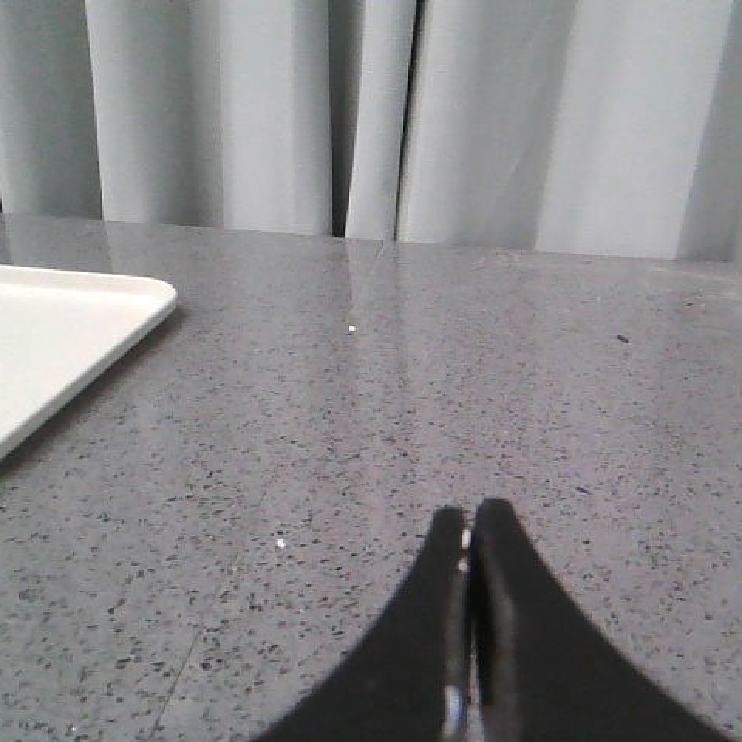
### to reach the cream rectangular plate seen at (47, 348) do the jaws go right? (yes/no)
no

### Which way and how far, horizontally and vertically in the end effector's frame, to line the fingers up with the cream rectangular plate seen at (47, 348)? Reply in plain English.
The sideways and vertical offset from the gripper's axis to the cream rectangular plate seen at (47, 348) is 8.5 inches to the left and 2.4 inches down.

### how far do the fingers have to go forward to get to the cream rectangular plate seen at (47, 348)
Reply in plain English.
In the gripper's forward direction, the gap from the tips to the cream rectangular plate seen at (47, 348) measures 10.3 inches.

